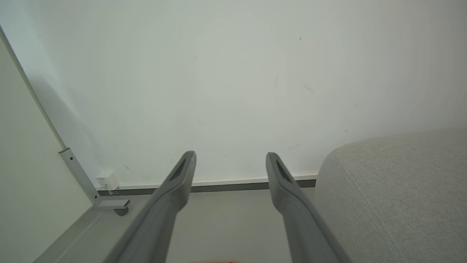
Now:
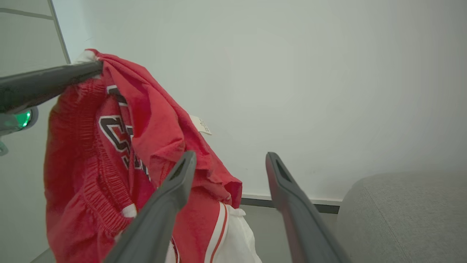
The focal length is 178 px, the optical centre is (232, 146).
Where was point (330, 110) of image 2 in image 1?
[299, 87]
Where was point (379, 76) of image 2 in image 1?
[342, 48]
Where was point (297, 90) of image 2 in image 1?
[266, 70]
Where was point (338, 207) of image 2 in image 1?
[314, 180]
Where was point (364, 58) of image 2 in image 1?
[327, 32]
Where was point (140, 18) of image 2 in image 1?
[90, 9]
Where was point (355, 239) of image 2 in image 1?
[331, 207]
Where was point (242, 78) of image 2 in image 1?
[209, 64]
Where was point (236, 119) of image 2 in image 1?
[209, 106]
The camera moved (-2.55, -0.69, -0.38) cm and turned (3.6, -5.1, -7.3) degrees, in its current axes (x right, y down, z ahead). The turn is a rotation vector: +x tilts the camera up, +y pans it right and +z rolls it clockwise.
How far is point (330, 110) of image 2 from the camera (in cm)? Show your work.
Same point in image 1: (299, 87)
Lens distortion: small
Without the rotation = (299, 87) rotated by (-3.6, 5.1, 7.3) degrees = (323, 107)
Shift in x = 323 − 330 = -7 px, too small to triangulate
Estimated depth ≈ 60.4 cm
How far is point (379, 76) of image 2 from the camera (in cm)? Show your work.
Same point in image 1: (342, 48)
Lens distortion: too large to triangulate
Estimated depth ≈ 52.5 cm
